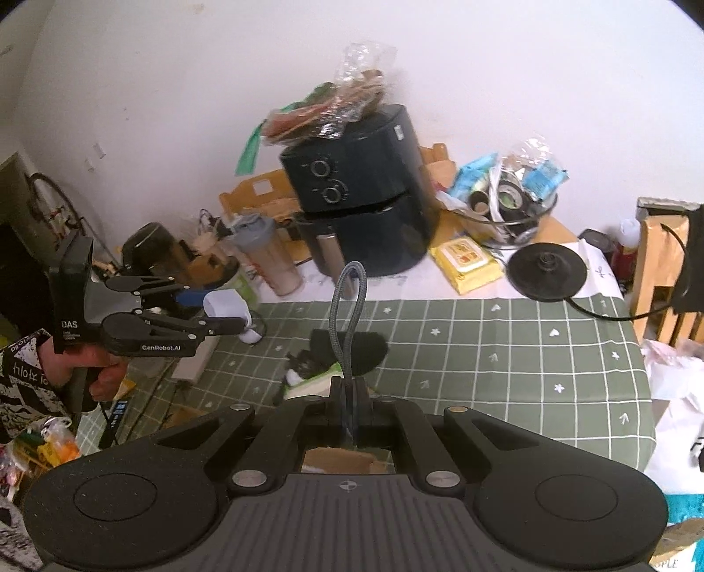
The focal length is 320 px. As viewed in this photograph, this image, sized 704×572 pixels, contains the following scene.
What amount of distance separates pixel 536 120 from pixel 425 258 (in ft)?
1.508

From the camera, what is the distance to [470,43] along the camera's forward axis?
0.535 metres

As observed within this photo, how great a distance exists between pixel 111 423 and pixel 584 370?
970mm

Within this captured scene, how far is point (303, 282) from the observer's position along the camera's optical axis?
0.750 meters

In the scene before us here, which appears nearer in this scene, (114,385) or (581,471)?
(581,471)

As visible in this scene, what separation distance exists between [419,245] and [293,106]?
0.371 meters

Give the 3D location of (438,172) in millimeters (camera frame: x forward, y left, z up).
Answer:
(719, -216, 317)

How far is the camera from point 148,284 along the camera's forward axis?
0.313m

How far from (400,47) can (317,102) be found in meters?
0.355

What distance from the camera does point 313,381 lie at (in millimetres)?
467

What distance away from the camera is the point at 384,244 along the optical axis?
0.597 meters

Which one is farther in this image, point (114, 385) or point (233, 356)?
point (233, 356)

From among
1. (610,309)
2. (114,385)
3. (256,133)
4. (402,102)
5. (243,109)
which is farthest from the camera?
(243,109)

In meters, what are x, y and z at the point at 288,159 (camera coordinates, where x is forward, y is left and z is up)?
(0.570, 0.110, 0.273)

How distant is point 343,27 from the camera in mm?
608

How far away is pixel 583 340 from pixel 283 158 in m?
0.603

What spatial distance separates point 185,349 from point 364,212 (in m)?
0.432

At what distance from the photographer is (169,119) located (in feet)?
3.203

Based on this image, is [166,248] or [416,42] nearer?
[416,42]

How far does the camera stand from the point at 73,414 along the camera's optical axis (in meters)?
0.262

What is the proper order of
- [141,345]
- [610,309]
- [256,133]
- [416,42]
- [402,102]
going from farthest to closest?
[402,102]
[416,42]
[256,133]
[610,309]
[141,345]

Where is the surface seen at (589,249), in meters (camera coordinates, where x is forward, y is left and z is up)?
(0.501, -0.463, 0.108)

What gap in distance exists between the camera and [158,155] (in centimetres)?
112.0
